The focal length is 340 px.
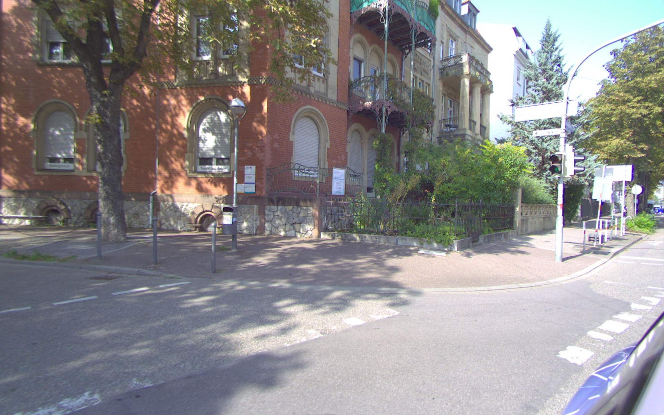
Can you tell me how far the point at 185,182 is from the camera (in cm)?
1252

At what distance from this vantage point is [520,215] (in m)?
14.5

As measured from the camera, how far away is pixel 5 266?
683 cm

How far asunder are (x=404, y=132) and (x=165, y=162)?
1181 cm

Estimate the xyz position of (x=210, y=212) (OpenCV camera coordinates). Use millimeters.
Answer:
(-4207, 299, 12345)

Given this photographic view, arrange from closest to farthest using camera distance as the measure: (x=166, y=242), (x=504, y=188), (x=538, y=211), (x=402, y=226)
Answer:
(x=166, y=242) → (x=402, y=226) → (x=504, y=188) → (x=538, y=211)

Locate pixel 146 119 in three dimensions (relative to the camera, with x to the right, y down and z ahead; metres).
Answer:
(-6.88, -3.07, 13.01)

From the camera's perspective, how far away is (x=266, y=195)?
466 inches

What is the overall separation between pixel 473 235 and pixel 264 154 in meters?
7.37

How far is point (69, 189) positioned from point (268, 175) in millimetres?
8074

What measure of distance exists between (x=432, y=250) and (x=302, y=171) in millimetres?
6037

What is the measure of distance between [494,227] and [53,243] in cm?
1354

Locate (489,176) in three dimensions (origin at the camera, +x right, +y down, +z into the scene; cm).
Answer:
(621, -100, 1320)

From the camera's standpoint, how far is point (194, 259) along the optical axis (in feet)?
25.2

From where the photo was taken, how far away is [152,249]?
8.60 meters

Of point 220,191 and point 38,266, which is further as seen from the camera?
point 220,191

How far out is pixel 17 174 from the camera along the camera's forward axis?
1335 centimetres

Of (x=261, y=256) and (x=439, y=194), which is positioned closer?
(x=261, y=256)

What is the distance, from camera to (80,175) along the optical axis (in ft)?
43.8

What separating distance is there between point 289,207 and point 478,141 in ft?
51.0

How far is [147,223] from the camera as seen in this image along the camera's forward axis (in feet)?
42.6

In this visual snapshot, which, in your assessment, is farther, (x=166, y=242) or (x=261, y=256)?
(x=166, y=242)

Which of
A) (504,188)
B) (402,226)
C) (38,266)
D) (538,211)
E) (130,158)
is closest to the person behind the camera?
(38,266)
